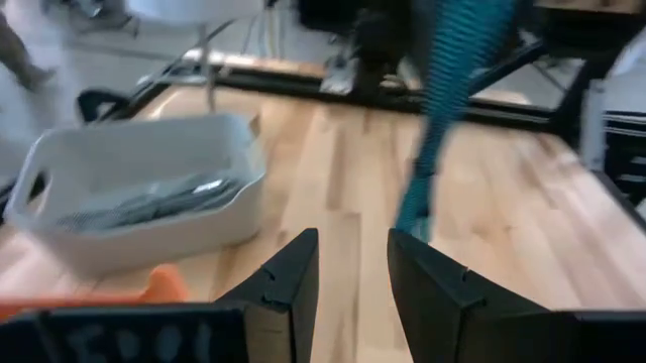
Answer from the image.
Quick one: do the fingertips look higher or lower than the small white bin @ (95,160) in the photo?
lower
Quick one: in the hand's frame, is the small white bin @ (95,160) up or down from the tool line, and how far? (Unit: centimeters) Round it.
4 down
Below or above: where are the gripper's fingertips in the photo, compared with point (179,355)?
above
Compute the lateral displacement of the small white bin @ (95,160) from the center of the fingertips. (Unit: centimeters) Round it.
26 to the left
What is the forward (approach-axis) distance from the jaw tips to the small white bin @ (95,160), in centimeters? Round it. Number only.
24
